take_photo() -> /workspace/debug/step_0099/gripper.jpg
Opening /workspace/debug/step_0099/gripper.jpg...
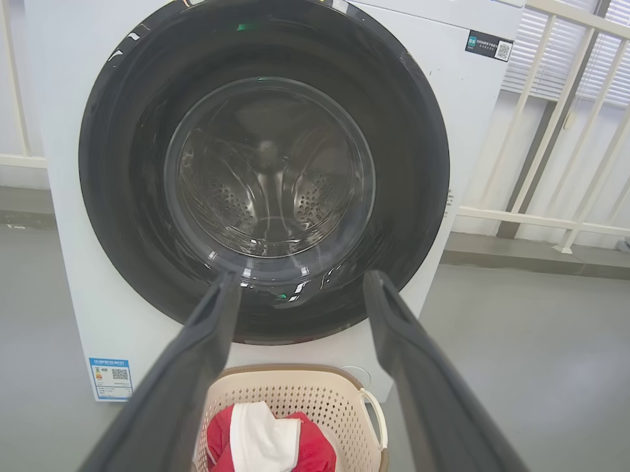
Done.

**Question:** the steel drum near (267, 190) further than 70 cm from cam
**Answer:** nope

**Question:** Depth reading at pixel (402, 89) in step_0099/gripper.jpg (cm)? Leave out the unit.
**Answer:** 41.4

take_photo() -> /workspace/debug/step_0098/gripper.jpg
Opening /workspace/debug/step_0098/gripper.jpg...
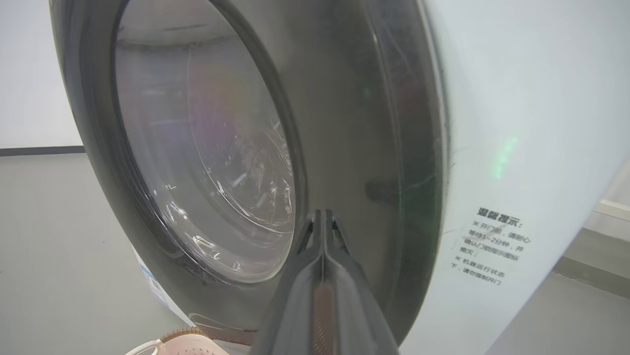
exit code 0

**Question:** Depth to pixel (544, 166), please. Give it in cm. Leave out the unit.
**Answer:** 13.8

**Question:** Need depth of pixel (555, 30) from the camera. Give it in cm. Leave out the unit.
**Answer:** 10.8

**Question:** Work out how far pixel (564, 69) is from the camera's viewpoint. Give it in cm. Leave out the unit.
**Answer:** 11.3

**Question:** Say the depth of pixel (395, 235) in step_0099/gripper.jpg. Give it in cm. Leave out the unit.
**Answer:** 49.5

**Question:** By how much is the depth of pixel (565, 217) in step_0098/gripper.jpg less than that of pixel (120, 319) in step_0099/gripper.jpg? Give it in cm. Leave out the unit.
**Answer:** 39.2

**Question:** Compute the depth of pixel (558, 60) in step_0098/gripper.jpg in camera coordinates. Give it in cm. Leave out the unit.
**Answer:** 11.3

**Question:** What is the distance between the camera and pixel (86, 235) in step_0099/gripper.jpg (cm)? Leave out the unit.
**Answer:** 46.0

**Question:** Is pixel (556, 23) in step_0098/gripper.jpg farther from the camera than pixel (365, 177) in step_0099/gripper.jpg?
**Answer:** nope

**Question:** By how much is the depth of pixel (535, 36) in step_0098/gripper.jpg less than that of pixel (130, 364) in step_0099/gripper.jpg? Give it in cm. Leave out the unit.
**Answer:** 44.6

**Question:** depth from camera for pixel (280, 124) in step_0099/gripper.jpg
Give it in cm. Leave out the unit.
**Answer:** 46.3

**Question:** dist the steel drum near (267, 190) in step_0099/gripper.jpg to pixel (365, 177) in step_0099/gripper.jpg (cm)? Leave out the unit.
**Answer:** 15.4

